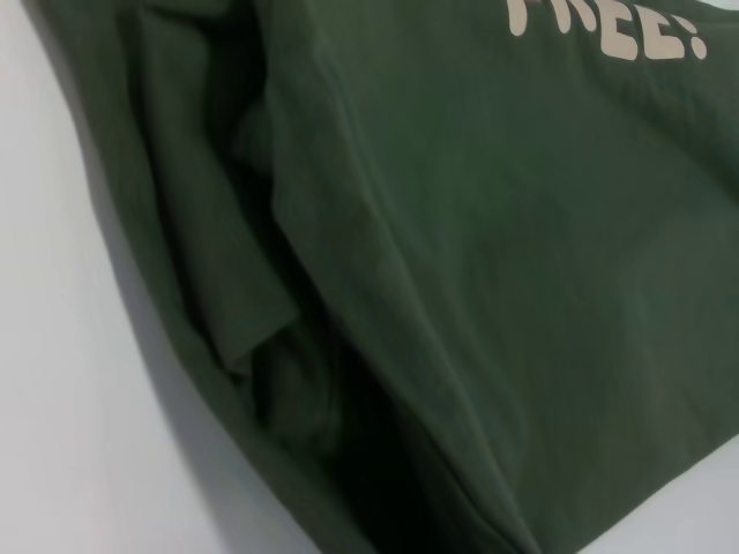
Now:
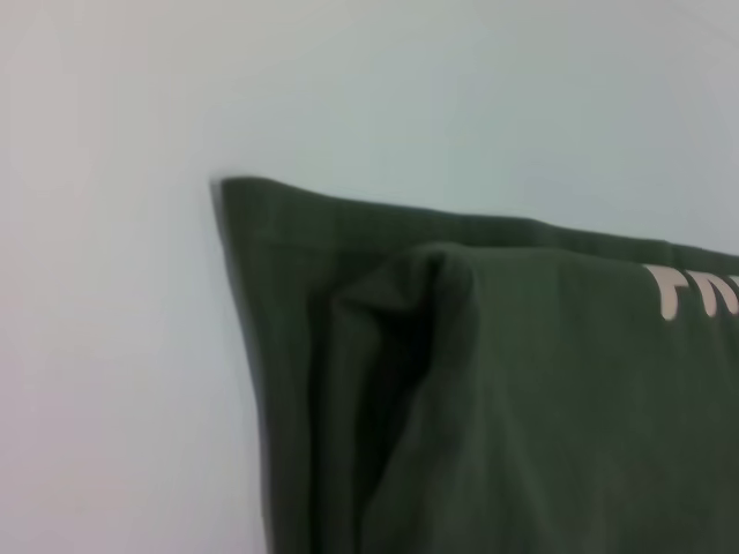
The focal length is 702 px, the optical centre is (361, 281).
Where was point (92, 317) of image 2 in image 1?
out of view
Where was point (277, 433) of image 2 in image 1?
[103, 148]
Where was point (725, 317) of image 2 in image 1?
[581, 35]
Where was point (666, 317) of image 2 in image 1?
[514, 31]
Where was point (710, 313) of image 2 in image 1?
[564, 29]
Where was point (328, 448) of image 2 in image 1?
[161, 160]
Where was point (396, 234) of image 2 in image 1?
out of view
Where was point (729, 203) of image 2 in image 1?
out of view
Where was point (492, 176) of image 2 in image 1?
out of view
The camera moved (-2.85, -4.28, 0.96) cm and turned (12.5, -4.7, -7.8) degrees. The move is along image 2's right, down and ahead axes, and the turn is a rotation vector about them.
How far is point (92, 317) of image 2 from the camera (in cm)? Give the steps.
In image 1: out of view, so can't triangulate
Depth ≈ 17.6 cm
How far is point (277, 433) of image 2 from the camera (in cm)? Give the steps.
In image 1: (103, 148)
Lens distortion: small
With the camera's turn undone = (103, 148) rotated by (-12.5, 4.7, 7.8) degrees = (180, 275)
Parallax in y = 275 - 433 = -158 px
Pixels from centre = 275 - 281 = -6 px
Depth = (focal length × move down - pixels from centre × move ahead) / parallax = (702 × (-4.28) - (-6) × 0.96) / (-158) = (-3004.56 - (-5.76)) / (-158) = -2998.8 / (-158) = 19.0 cm
